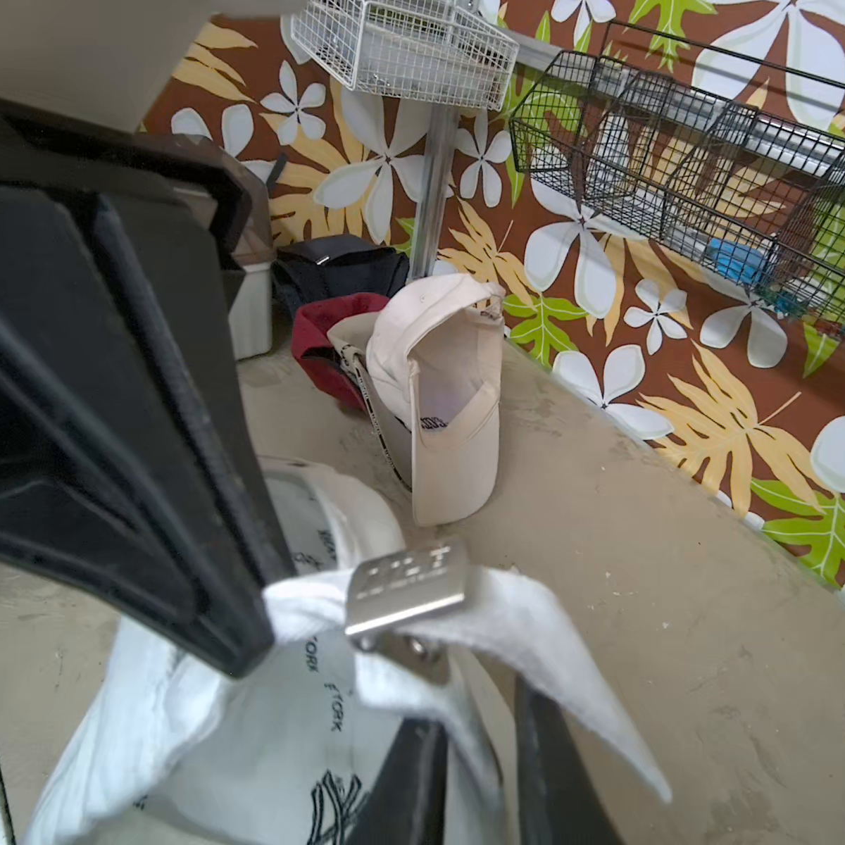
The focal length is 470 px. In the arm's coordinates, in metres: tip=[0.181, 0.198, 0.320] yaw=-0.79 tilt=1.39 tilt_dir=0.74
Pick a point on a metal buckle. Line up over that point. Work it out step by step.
Metal buckle: at (408, 585)
Going straight down, the gripper lands at: (481, 692)
Gap right in the picture ≈ -0.018 m
Gap up in the picture ≈ 0.003 m
Picture right, in the arm's axes = (cos(yaw), sin(yaw)) = (cos(-0.79), sin(-0.79)) = (0.704, -0.710)
Picture up, in the arm's axes = (-sin(yaw), cos(yaw)) = (0.710, 0.704)
Move = gap right × picture right + gap up × picture up = -0.018 × (0.704, -0.710) + 0.003 × (0.710, 0.704) = (-0.011, 0.015) m
Target = tip + move = (0.181, 0.198) + (-0.011, 0.015) = (0.170, 0.213) m
Distance to move = √((-0.011)² + 0.015²) = 0.019 m
Lined up already (within 0.02 m)? 0.019 < 0.02, so yes
